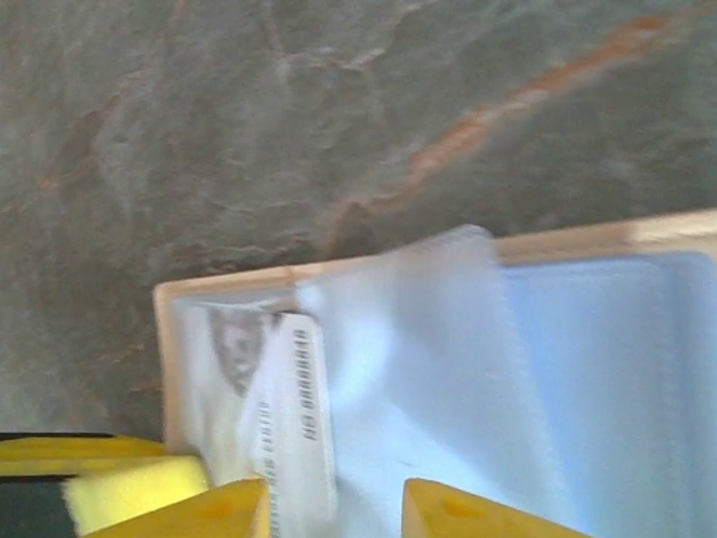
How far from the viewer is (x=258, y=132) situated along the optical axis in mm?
157

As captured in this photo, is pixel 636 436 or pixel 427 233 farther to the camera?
pixel 427 233

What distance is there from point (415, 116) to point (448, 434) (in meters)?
0.07

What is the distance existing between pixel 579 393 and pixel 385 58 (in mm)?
81

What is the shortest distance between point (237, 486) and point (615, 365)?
0.213 feet

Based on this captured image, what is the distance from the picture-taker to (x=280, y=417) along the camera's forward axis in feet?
0.46

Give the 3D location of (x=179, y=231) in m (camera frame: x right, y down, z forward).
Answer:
(-0.056, -0.012, 0.181)

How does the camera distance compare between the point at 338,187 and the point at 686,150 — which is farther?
the point at 338,187

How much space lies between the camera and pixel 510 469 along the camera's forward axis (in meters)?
0.10

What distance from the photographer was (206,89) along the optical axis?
17.0 centimetres

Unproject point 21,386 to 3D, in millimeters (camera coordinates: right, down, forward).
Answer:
(-162, 56, 269)

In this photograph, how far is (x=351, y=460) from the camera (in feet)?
0.42

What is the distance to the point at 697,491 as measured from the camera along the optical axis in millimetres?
94

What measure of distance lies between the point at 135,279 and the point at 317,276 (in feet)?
0.32

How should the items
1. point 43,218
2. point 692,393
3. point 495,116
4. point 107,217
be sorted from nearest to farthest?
point 692,393 → point 495,116 → point 107,217 → point 43,218

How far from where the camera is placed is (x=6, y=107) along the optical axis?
0.873 feet

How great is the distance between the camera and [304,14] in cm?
14.5

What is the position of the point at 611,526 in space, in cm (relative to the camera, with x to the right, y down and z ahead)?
(4.4, 4.5, 10.0)

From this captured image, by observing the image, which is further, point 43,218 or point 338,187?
point 43,218

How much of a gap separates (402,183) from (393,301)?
2.8cm

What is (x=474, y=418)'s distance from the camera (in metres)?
0.11

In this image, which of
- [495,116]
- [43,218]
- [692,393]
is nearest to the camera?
[692,393]
